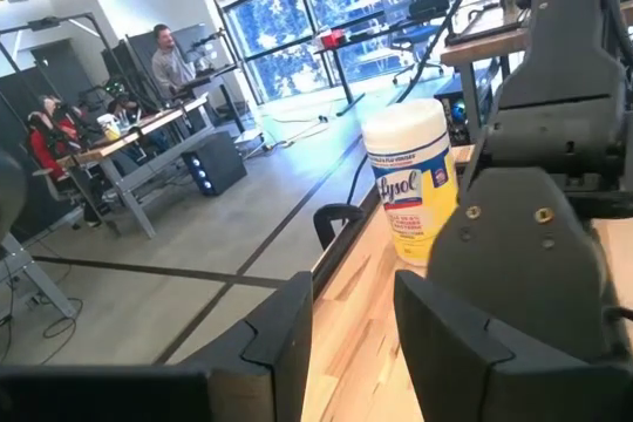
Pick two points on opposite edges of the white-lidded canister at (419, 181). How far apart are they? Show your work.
Actual span ≈ 9.9 cm
Endpoints: (380, 192), (455, 173)
Span in pixels = √((455 - 380)² + (192 - 173)²) = 77 px
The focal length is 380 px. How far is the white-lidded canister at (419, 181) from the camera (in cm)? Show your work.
Distance = focal length · actual span / span in pixels = 380 · 9.9 / 77 = 48.9 cm
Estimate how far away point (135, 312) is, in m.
2.385
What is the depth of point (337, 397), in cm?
40.8
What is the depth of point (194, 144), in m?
3.710
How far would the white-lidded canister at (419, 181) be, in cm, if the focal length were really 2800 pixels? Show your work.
Distance = focal length · actual span / span in pixels = 2800 · 9.9 / 77 = 360.0 cm
